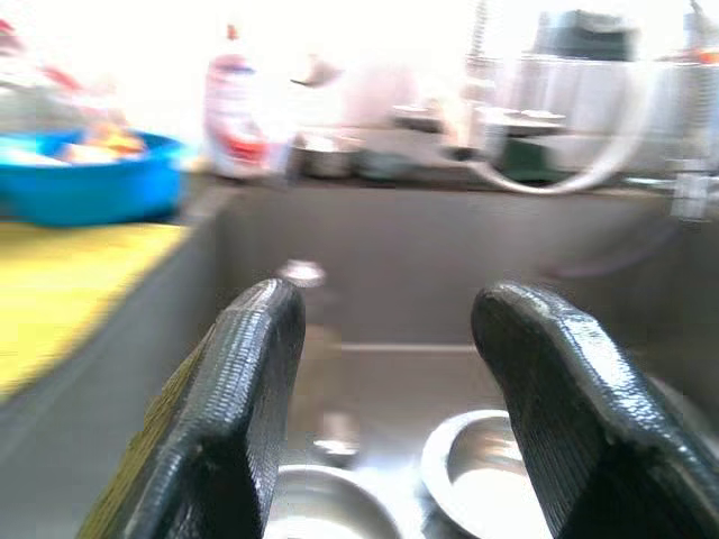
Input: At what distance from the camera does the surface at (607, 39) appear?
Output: Roughly 51.0 centimeters from the viewpoint.
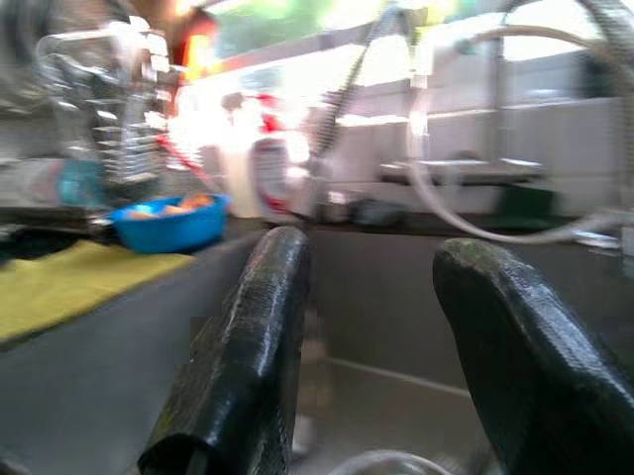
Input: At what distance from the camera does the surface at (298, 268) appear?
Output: Roughly 8.3 centimeters from the viewpoint.
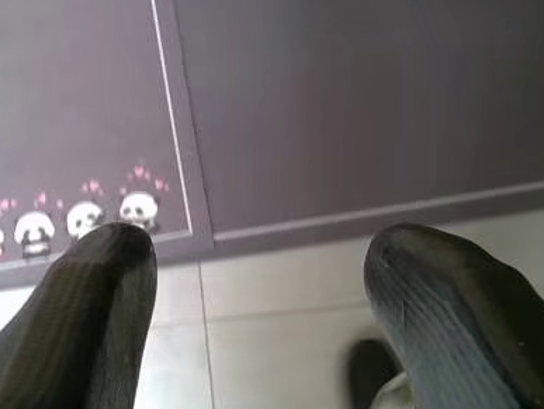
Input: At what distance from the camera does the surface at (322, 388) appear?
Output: Roughly 63.5 centimeters from the viewpoint.
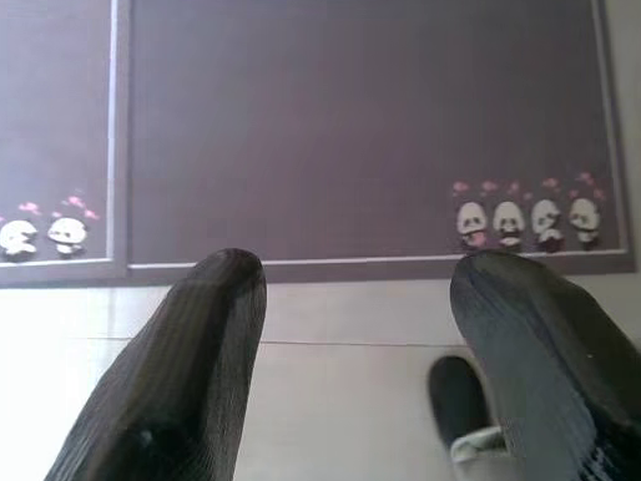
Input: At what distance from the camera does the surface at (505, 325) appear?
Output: Roughly 7.7 centimeters from the viewpoint.
